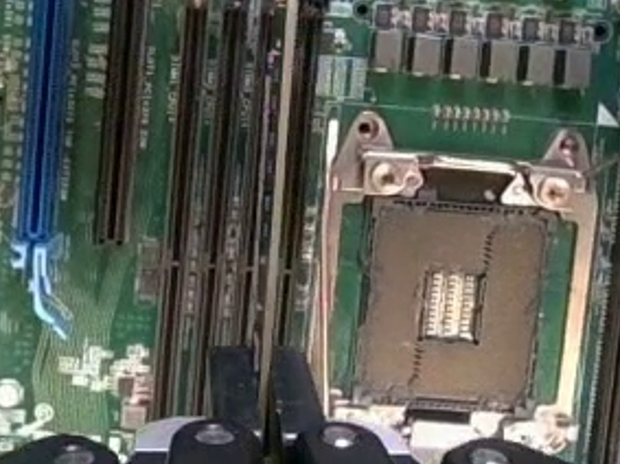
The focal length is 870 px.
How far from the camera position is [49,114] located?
21.8 centimetres

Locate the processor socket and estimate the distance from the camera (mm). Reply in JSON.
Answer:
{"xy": [452, 290], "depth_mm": 251}

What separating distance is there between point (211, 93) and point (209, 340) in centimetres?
6.8

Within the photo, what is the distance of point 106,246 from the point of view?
235 mm

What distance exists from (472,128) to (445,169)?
0.045ft

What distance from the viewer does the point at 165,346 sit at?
241 millimetres

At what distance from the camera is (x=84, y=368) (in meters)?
0.240

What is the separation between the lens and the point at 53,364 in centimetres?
23.9

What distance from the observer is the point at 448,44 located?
0.775 ft

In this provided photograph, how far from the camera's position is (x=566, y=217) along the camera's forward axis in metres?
0.253

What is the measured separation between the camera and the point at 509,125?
246 mm

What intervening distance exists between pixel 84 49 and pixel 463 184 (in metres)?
0.111

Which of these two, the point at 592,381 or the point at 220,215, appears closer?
the point at 220,215

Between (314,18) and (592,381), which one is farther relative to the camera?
(592,381)

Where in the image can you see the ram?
[281,154]

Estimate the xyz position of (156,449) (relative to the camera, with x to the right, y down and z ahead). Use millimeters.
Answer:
(-21, 29, 117)

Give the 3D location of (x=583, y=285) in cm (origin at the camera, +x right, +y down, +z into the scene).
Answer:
(7.6, 1.4, 25.8)

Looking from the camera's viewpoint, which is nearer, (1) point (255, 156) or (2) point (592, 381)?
(1) point (255, 156)

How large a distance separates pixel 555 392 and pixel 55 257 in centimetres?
14.6
